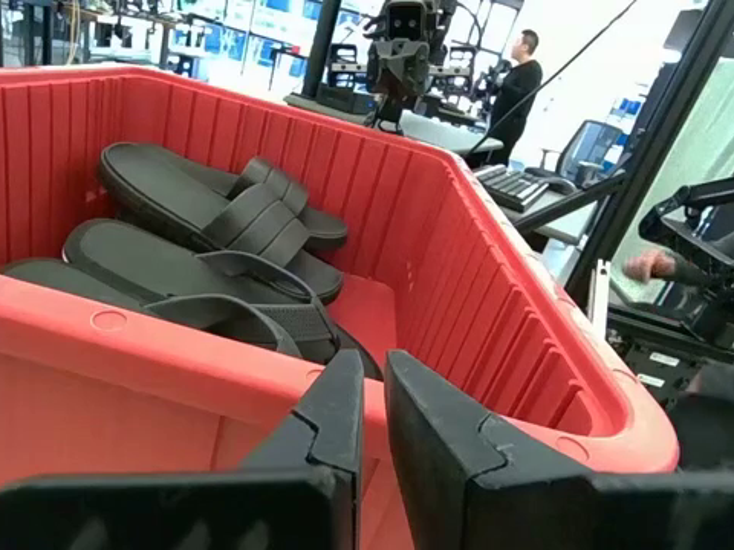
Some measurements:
**Question:** How much distance separates the camera from the point at <558, 341>? Answer in a sentence.
**Answer:** The camera is 233 millimetres from the point at <558, 341>.

**Question:** As seen in the photo, which lies farther from the camera: the point at <187, 177> or the point at <294, 110>? Answer in a sentence.
**Answer:** That's the point at <294, 110>.

**Question:** Estimate depth: the point at <682, 313>. Tell me briefly.
**Answer:** 913 millimetres from the camera.

**Question:** Which is farther out, the point at <413, 37> or the point at <561, 405>? Answer in a sentence.
**Answer:** The point at <413, 37> is deeper.

**Question:** Compute the norm of the vector from the point at <202, 106> to the point at <413, 37>. Tell me briefly.
**Answer:** Approximately 281 millimetres.

**Question:** Has the point at <202, 106> got more than 300 millimetres of space between it and the camera?
**Answer:** Yes.

